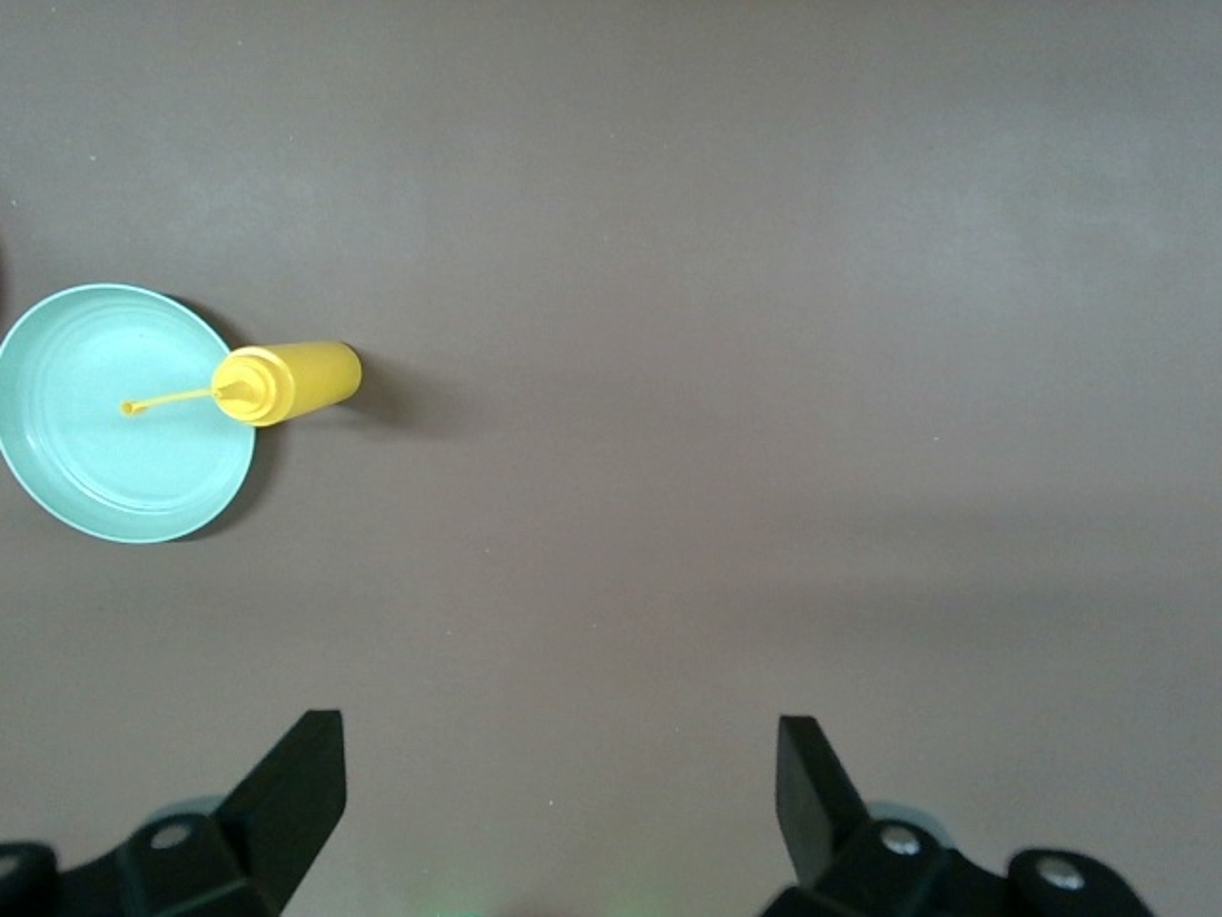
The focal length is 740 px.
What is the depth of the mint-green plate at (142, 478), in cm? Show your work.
Actual size ≈ 19.7 cm
Edge pixels: (127, 287), (127, 541)
Apparent size = 541 - 287 = 254 px
Depth = focal length · actual size / apparent size = 740 · 19.7 / 254 = 57.4 cm
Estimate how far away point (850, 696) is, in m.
0.62
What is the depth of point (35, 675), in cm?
62.4
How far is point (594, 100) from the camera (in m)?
0.54
